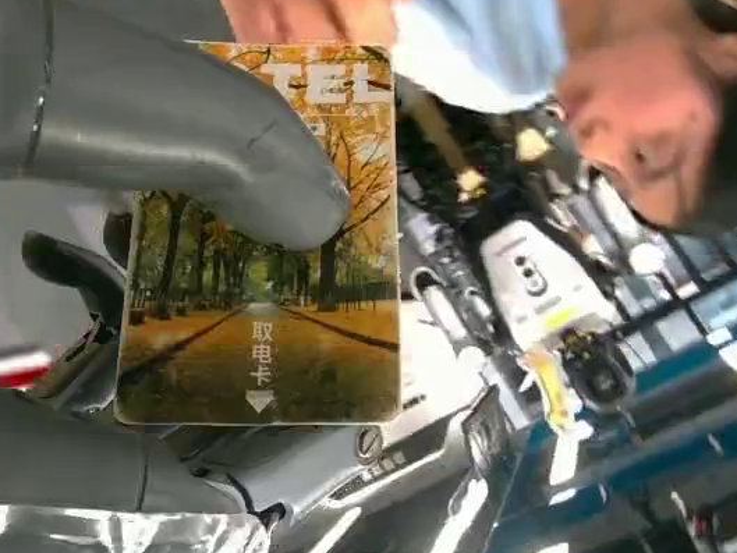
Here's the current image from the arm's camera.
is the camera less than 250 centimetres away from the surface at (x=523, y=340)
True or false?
True

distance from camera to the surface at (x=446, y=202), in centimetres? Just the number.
199.8

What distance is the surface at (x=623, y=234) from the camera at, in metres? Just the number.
1.825

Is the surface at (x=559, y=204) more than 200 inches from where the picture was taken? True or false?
False

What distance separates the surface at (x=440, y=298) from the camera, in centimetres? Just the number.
197.6

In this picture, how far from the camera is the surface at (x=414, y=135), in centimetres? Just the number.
207.0

